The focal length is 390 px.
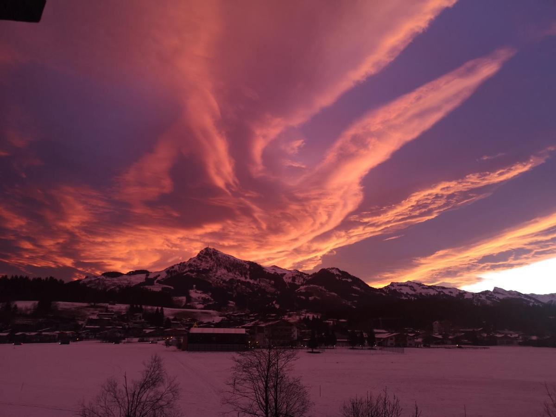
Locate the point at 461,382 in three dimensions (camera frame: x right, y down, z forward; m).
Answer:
(21.35, 20.27, 45.00)

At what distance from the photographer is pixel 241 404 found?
32.6 metres

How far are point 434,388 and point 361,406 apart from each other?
783 inches

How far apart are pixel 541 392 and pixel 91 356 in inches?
2603

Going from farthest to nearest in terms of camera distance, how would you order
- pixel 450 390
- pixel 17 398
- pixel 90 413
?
pixel 450 390
pixel 17 398
pixel 90 413

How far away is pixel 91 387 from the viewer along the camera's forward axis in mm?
37719

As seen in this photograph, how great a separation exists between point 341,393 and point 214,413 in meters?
13.2

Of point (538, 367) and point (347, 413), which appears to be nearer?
point (347, 413)

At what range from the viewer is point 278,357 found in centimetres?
2466

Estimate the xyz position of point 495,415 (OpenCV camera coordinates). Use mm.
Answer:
(16717, 15932, 29750)

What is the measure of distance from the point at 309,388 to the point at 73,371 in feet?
101

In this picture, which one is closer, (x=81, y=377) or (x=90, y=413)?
(x=90, y=413)

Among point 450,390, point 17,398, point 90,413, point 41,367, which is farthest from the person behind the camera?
point 41,367

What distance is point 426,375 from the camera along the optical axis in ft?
168

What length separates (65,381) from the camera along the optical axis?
41.4 meters

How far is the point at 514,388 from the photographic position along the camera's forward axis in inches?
1618

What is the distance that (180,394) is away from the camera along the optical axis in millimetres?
34531

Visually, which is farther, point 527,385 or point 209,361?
point 209,361

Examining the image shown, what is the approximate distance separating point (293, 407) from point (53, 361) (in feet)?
169

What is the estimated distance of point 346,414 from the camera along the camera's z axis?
25703 mm

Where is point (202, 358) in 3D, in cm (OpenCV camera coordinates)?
(-1396, 2762, 7119)

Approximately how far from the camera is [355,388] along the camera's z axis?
38.6 metres

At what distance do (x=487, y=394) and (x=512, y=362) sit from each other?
4427cm
